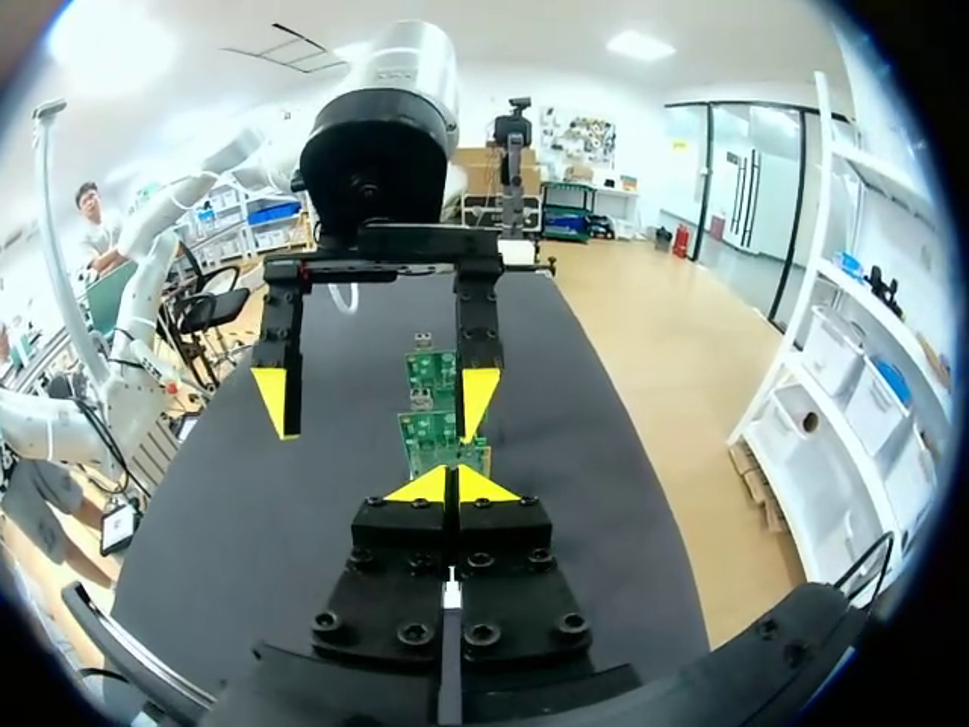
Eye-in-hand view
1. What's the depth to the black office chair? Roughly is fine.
roughly 1.36 m
